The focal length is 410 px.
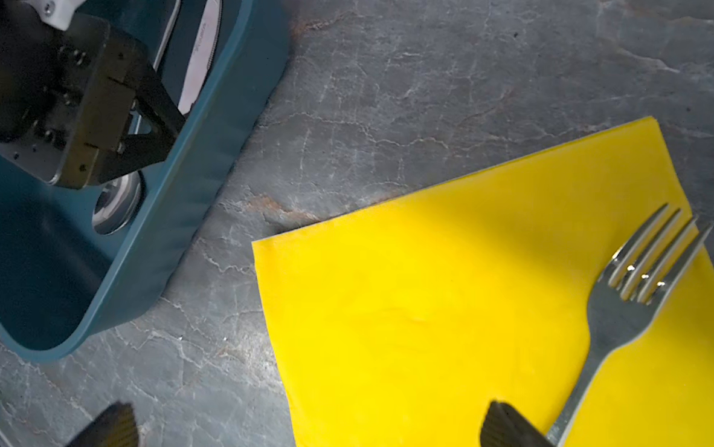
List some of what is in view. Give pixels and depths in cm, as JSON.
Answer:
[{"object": "knife", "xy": [206, 32], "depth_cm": 25.3}, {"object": "spoon", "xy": [116, 205], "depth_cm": 25.7}, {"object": "yellow paper napkin", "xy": [412, 314], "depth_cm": 21.1}, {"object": "silver fork", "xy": [625, 308], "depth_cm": 18.7}]

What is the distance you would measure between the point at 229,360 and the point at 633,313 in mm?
202

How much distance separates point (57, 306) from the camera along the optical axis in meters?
0.237

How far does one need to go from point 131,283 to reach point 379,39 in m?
0.183

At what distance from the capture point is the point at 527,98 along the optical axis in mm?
201

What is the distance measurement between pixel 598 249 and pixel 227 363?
0.200m

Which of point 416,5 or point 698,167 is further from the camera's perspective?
point 416,5

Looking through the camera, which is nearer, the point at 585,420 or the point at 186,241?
the point at 585,420

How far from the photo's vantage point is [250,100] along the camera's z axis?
21.6cm

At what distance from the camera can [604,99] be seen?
0.193m

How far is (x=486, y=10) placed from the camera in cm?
20.7

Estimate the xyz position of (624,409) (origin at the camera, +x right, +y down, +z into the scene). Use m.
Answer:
(0.107, 0.070, 0.187)

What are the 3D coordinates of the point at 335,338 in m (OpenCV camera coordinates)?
(-0.013, 0.056, 0.219)

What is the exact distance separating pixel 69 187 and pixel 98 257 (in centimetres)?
13.9

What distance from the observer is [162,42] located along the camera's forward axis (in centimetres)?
26.2

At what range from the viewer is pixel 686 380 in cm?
18.1

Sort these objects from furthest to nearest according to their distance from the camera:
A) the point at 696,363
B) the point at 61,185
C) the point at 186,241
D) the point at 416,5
the point at 186,241
the point at 416,5
the point at 696,363
the point at 61,185

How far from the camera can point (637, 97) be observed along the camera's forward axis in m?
0.190
